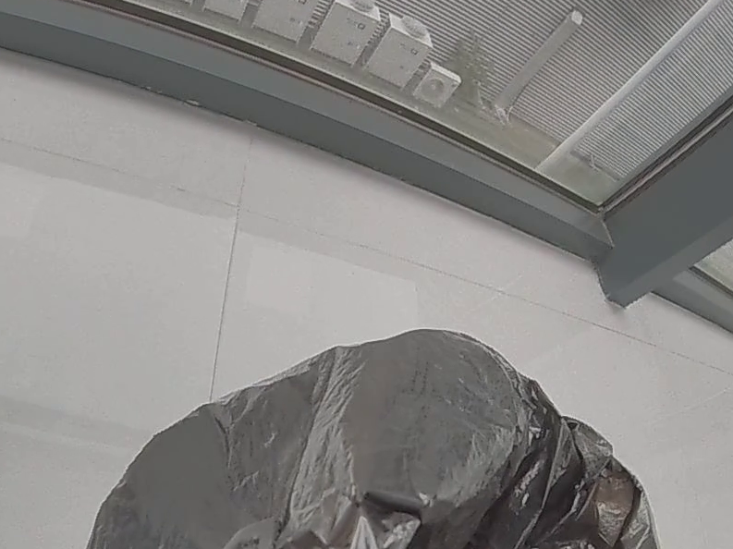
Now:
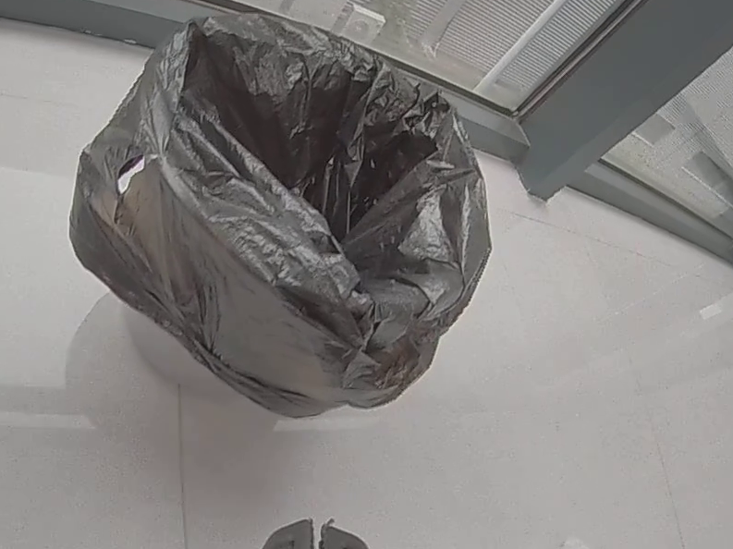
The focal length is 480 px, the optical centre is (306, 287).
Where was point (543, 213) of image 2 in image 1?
[618, 321]
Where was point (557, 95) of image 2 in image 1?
[648, 194]
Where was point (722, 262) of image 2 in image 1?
out of view
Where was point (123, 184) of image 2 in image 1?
moved
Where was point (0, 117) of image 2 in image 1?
[39, 177]
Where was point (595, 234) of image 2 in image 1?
[671, 345]
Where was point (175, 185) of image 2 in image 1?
moved
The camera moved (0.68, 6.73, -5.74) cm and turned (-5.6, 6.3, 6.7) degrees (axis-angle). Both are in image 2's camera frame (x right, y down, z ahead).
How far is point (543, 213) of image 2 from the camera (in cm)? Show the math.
Same point in image 1: (618, 321)
Lens distortion: too large to triangulate
Depth ≈ 87.0 cm
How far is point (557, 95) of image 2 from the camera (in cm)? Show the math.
Same point in image 1: (648, 194)
Lens distortion: too large to triangulate
Depth ≈ 79.9 cm
